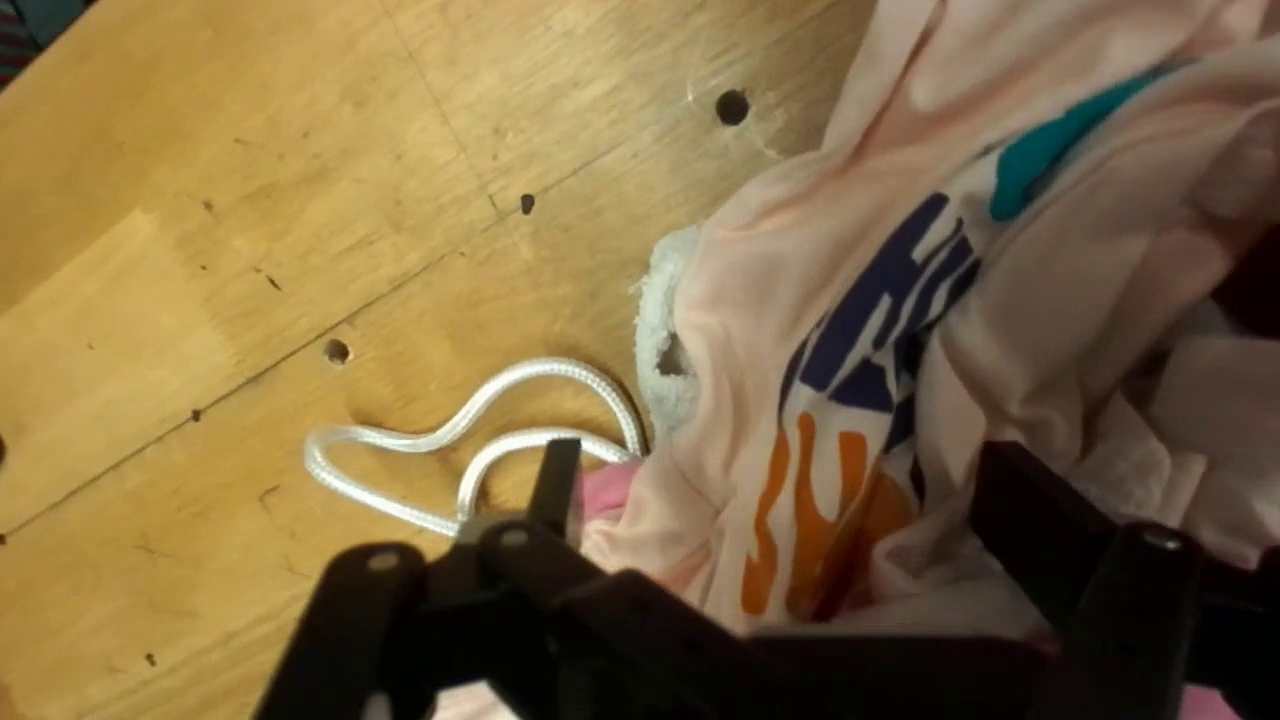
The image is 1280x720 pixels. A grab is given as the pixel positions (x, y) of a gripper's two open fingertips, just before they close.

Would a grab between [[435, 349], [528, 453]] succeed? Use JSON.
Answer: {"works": true}

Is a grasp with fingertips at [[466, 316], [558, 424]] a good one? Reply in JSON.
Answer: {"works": false, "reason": "slips"}

